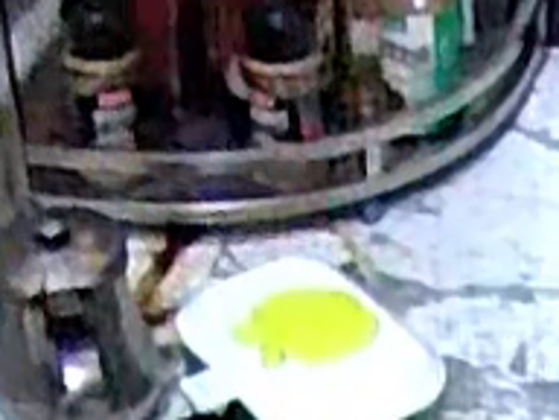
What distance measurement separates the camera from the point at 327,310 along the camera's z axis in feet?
2.373

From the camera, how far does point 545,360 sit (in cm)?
83.2

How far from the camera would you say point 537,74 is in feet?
3.378

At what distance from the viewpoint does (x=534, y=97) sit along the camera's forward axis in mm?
1014

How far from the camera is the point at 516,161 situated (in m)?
0.977

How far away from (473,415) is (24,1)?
13.31 inches

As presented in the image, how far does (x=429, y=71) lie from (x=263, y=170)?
0.357 feet

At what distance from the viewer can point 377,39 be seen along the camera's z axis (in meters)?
0.944

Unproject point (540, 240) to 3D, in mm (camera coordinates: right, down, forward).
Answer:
(134, 16, 917)

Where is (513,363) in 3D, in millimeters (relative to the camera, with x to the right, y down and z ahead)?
(110, 72, 830)

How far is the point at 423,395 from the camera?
0.696 m

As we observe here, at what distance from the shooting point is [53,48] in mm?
939

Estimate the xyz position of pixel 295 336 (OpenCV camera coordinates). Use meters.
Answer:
(0.006, 0.052, 0.711)

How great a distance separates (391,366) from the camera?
69.8 cm

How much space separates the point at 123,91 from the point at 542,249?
0.231 metres

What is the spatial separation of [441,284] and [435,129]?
0.361 ft
